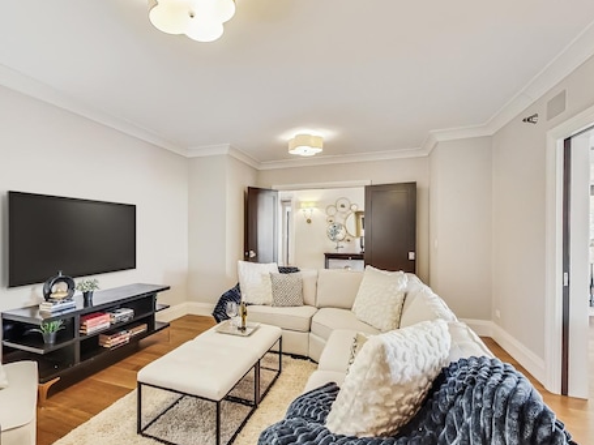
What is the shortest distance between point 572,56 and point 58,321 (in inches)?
166

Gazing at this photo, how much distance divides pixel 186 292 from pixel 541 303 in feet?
13.5

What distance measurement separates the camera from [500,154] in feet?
13.0

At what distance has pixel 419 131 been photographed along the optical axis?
429 cm

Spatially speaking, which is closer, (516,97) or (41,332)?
(41,332)

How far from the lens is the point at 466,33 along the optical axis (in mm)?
2241

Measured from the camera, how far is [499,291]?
3995mm

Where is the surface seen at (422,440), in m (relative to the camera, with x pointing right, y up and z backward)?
(0.36, -0.66, -1.02)

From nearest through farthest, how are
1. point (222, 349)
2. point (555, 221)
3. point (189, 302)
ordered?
point (222, 349)
point (555, 221)
point (189, 302)

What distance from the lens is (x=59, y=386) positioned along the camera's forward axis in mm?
2301

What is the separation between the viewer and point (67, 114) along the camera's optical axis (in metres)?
2.78

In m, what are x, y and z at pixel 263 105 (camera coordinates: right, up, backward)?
(-0.37, 1.17, -3.19)

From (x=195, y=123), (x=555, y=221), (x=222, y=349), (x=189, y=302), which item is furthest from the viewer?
(x=189, y=302)

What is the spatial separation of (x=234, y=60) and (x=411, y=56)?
1.28 m

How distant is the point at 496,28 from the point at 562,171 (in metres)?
1.31

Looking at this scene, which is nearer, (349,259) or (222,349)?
(222,349)

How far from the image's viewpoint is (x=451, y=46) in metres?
2.38

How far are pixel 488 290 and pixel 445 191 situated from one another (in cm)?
130

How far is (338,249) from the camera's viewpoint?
8180 mm

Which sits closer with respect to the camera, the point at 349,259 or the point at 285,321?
the point at 285,321

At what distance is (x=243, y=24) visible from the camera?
1942 mm

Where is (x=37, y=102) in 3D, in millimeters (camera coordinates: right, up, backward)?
(-2286, 1052, -2500)

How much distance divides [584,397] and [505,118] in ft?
8.57
